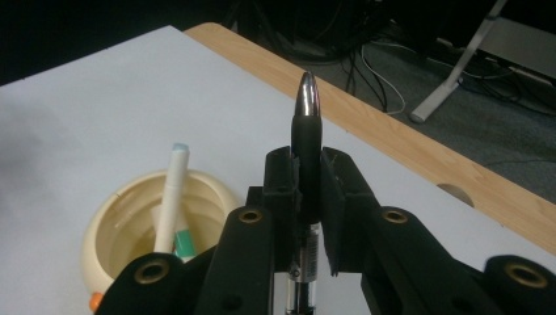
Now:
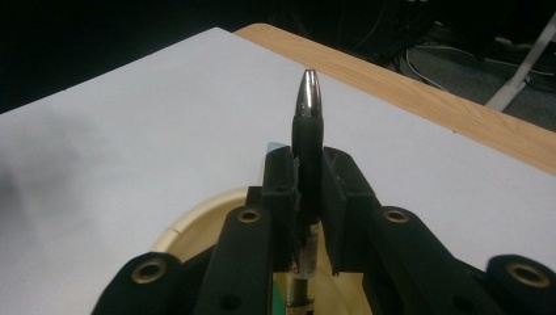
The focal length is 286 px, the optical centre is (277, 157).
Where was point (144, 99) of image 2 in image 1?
[100, 92]
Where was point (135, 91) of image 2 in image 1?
[91, 84]
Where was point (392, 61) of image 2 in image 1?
[348, 55]
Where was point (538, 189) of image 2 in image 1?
[390, 175]
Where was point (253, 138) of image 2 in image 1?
[191, 131]
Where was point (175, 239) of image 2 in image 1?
[115, 201]
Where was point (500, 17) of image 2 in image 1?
[439, 23]
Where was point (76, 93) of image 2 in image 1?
[35, 83]
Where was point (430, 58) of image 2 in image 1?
[383, 54]
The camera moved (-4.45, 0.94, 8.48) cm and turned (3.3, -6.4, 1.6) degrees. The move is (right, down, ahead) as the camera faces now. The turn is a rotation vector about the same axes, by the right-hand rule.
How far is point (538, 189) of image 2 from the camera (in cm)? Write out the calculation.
In image 1: (390, 175)
Lens distortion: small
With the camera's turn undone = (390, 175) rotated by (-3.3, 6.4, -1.6) degrees = (430, 189)
Shift in x = 430 - 538 = -108 px
Pixels from centre = 430 - 277 = 153 px
Depth = (focal length * move right - pixels from centre * move ahead) / shift = (286 * (-4.45) - 153 * 8.48) / (-108) = (-1272.7 - 1297.44) / (-108) = -2570.14 / (-108) = 23.8 cm
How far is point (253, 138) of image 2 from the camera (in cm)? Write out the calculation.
In image 1: (191, 131)
Lens distortion: small
With the camera's turn undone = (191, 131) rotated by (-3.3, 6.4, -1.6) degrees = (225, 150)
Shift in x = 225 - 253 = -28 px
Pixels from centre = 225 - 277 = -52 px
Depth = (focal length * move right - pixels from centre * move ahead) / shift = (286 * (-4.45) - (-52) * 8.48) / (-28) = (-1272.7 - (-440.96)) / (-28) = -831.74 / (-28) = 29.7 cm
